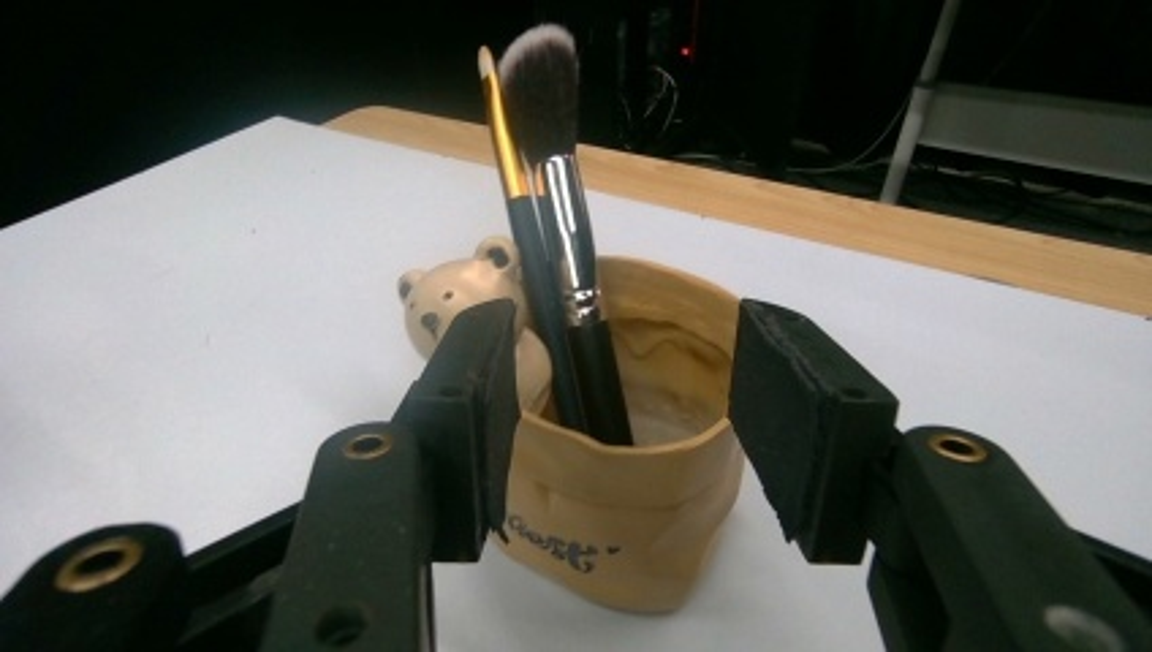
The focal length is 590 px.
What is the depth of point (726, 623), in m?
0.17
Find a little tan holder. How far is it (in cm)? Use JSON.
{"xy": [618, 509], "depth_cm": 13.1}
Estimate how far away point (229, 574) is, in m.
0.06
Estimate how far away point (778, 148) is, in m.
1.56
